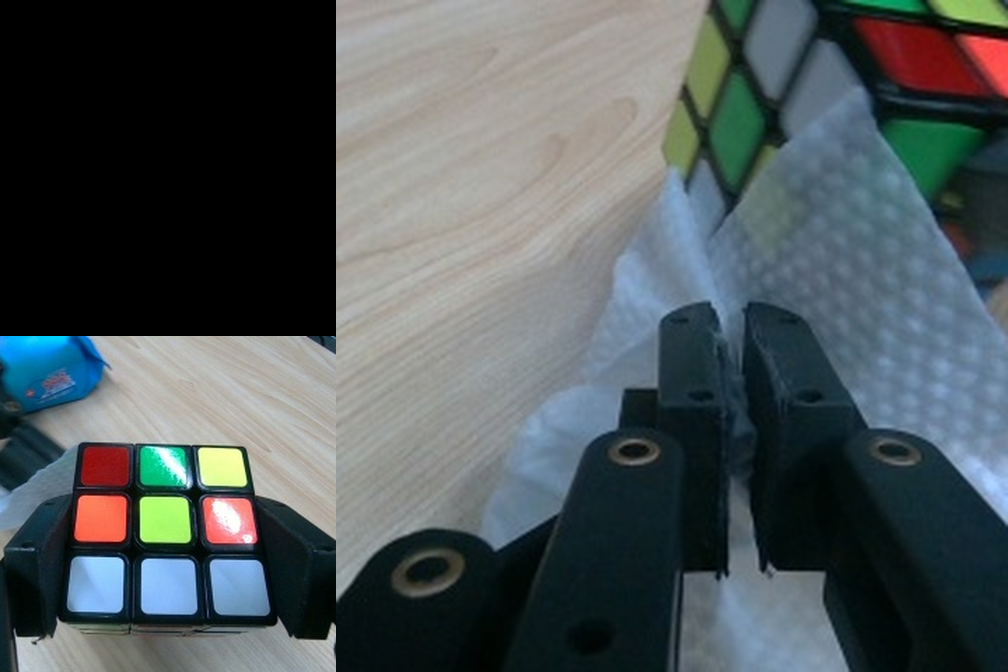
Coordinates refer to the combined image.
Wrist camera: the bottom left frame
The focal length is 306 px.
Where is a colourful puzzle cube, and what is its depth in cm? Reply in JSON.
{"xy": [165, 532], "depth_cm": 7.8}
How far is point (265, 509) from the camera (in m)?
0.081
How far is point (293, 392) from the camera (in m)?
0.309
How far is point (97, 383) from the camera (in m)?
0.273
